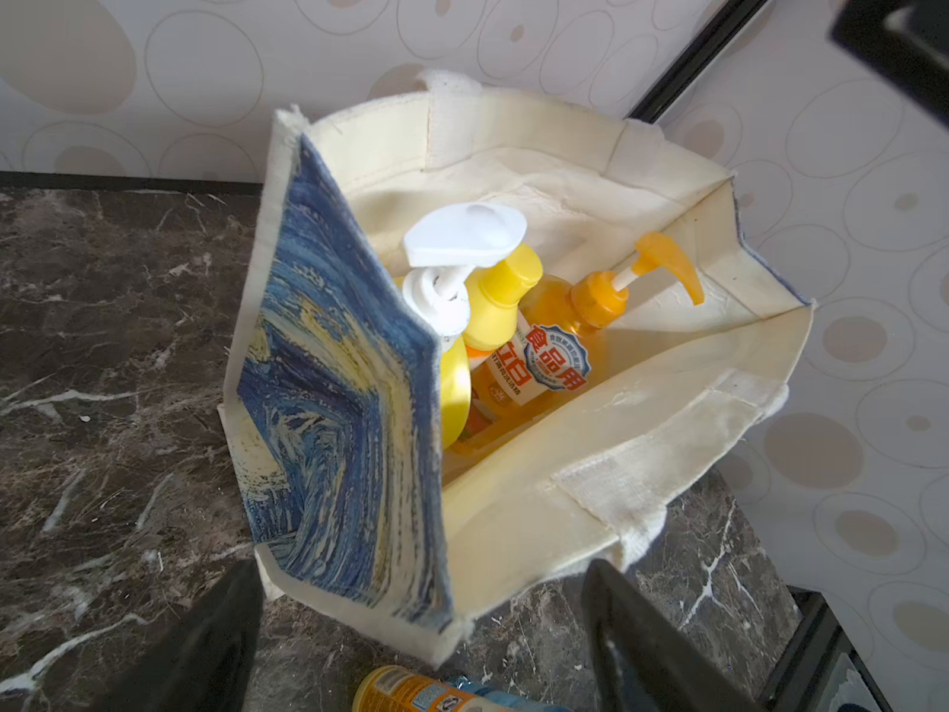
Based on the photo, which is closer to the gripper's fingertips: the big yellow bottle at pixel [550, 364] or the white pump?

the white pump

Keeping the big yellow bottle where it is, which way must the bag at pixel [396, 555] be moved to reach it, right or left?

right

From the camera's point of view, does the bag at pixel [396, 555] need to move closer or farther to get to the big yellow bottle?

farther

